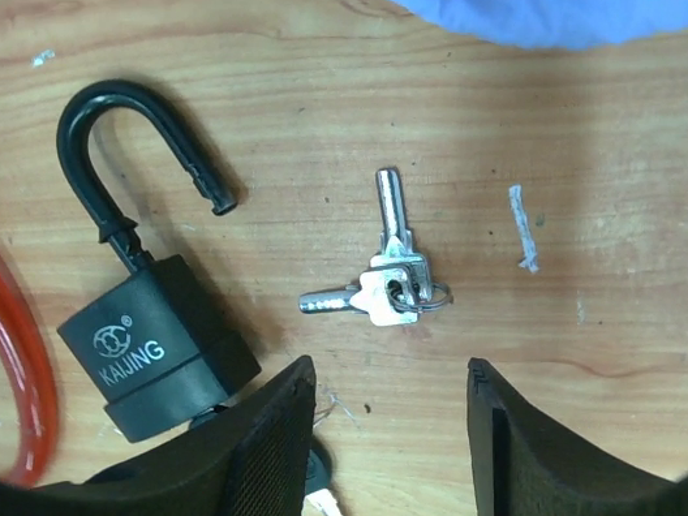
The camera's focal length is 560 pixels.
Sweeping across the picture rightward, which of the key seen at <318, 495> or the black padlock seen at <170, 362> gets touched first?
the black padlock
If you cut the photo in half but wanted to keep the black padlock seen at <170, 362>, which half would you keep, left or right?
left
